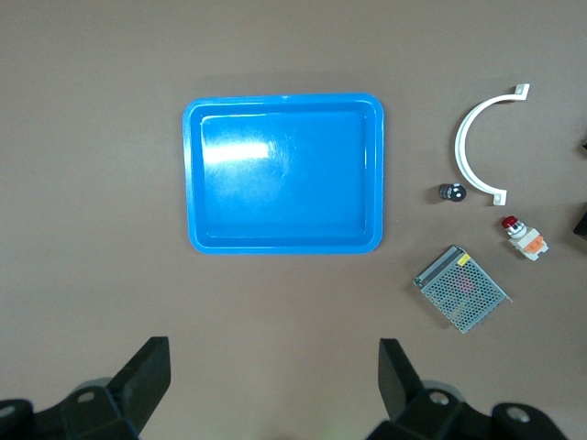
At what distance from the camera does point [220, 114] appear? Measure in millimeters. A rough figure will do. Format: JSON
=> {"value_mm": 608}
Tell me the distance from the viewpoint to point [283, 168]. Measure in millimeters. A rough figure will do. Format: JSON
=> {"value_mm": 621}
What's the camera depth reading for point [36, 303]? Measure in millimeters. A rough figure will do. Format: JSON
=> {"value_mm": 676}
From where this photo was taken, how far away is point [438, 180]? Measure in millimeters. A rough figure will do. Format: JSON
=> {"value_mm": 613}
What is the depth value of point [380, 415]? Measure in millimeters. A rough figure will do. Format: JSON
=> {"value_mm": 675}
